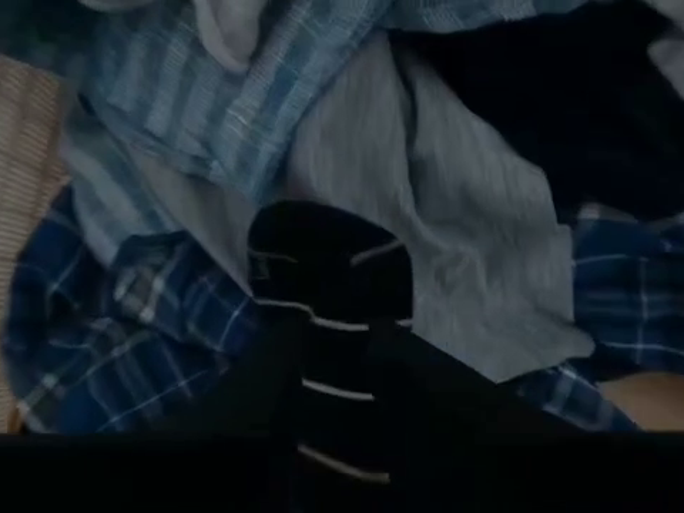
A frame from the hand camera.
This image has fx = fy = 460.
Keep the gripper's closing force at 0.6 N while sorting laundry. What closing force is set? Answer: 0.6 N
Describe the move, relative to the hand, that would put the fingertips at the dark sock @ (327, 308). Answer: left: 0.002 m, up: 0.004 m and forward: 0.010 m
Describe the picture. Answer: A dim view of a pile of blue, grey and black fabric items, with a dark striped sock-like item in the middle and a black shape along the bottom.
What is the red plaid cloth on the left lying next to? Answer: The plaid cloth on the left is blue, not red, and it lies next to grey and light blue fabric.
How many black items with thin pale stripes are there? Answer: There is one black item with thin pale stripes.
